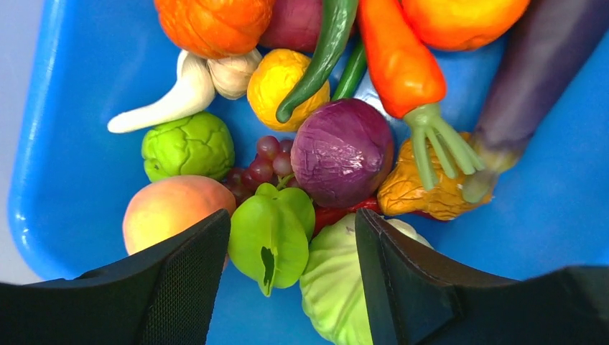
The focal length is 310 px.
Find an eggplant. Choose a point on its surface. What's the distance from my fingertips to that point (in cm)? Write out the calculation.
Where the fingertips would meet: pixel (292, 215), depth ≈ 14.9 cm
Eggplant: pixel (559, 30), depth ≈ 16.9 cm
Ahead = object depth - fingertip depth = 16.9 - 14.9 = 2.0 cm
Right of the fingertips ≈ 14.5 cm
Down from the fingertips ≈ -9.8 cm
Total distance = sqrt(ahead^2 + right^2 + down^2) = sqrt(2.0^2 + 14.5^2 + (-9.8)^2) = 17.6 cm
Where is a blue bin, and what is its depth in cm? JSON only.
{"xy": [104, 62], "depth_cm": 19.9}
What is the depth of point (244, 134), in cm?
27.3
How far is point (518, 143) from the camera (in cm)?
18.8
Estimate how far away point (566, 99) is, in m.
0.174
